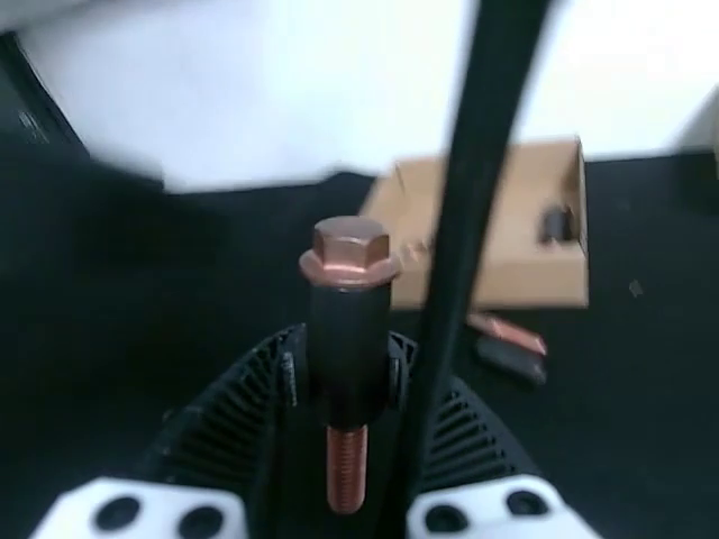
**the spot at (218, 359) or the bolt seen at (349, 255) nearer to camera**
the bolt seen at (349, 255)

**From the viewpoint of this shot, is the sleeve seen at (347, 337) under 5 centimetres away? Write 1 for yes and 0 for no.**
0

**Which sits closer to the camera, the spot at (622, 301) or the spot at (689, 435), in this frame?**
the spot at (689, 435)

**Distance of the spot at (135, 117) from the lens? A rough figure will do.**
58 centimetres

